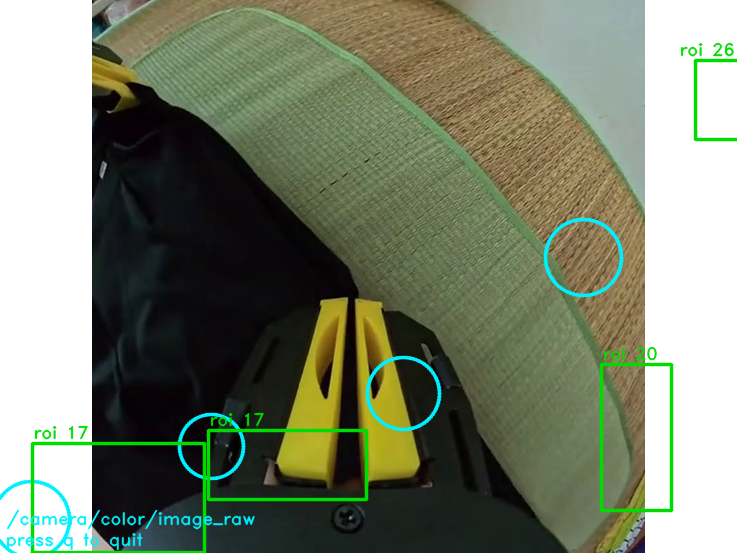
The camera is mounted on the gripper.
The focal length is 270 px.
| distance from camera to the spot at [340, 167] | 0.244 metres |
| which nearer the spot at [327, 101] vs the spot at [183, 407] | the spot at [183, 407] |
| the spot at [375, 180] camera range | 0.245 metres |
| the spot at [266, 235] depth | 0.219 metres |
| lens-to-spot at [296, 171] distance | 0.239 metres |
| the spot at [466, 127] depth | 0.268 metres |
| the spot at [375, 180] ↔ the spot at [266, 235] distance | 0.110 metres |
